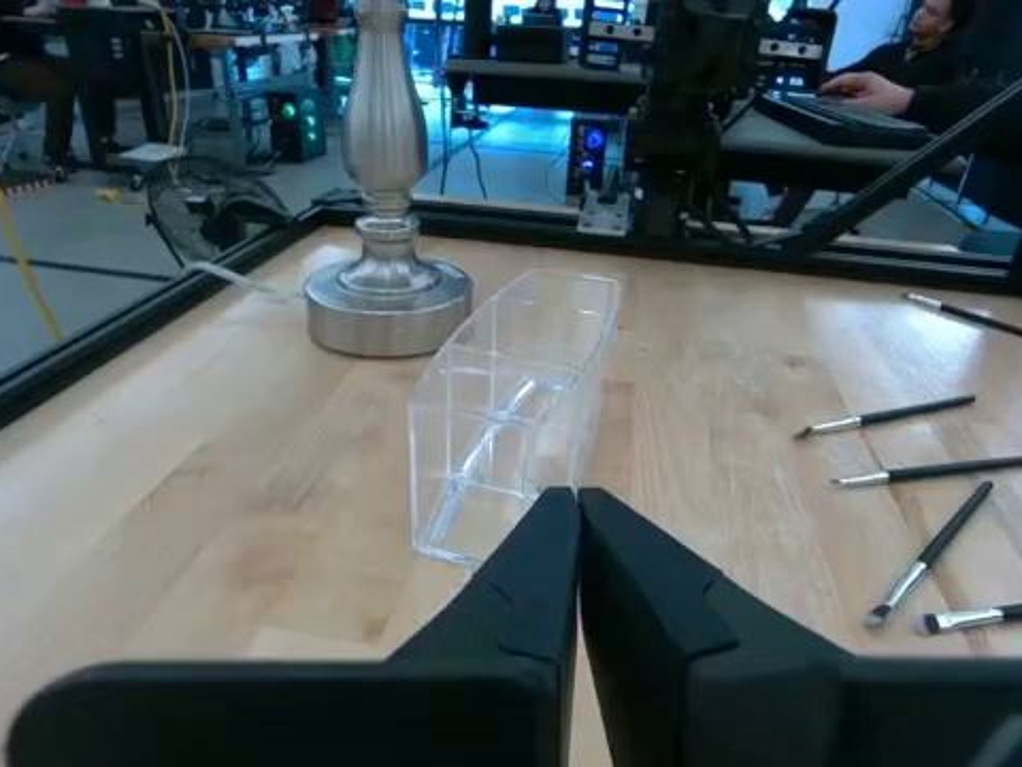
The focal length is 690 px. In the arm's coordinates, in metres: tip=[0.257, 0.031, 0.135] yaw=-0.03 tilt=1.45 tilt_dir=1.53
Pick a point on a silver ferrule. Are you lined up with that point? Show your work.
Silver ferrule: at (963, 618)
Where the gripper would land if lowered straight down: below the image
Gap right in the image: about 0.192 m
Gap up in the image: about 0.126 m
Image right, in the arm's axes = (cos(yaw), sin(yaw)) = (cos(-0.03), sin(-0.03)) = (1.000, -0.030)
Image up, in the arm's axes = (-sin(yaw), cos(yaw)) = (0.030, 1.000)
Move = gap right * image right + gap up * image up = 0.192 * (1.000, -0.030) + 0.126 * (0.030, 1.000) = (0.196, 0.120) m
New position = tip + move = (0.257, 0.031) + (0.196, 0.120) = (0.453, 0.151) m
Distance to move = sqrt(0.196^2 + 0.120^2) = 0.230 m
Lined up (within 0.02 m)? 0.230 >= 0.02, so no
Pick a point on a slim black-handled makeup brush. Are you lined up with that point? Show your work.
Slim black-handled makeup brush: at (946, 535)
Where the gripper would land if lowered straight down: below the image
Gap right in the image: about 0.216 m
Gap up in the image: about 0.181 m
Image right, in the arm's axes = (cos(yaw), sin(yaw)) = (cos(-0.03), sin(-0.03)) = (1.000, -0.030)
Image up, in the arm's axes = (-sin(yaw), cos(yaw)) = (0.030, 1.000)
Move = gap right * image right + gap up * image up = 0.216 * (1.000, -0.030) + 0.181 * (0.030, 1.000) = (0.221, 0.175) m
New position = tip + move = (0.257, 0.031) + (0.221, 0.175) = (0.478, 0.206) m
Distance to move = sqrt(0.221^2 + 0.175^2) = 0.282 m
Lined up (within 0.02 m)? 0.282 >= 0.02, so no
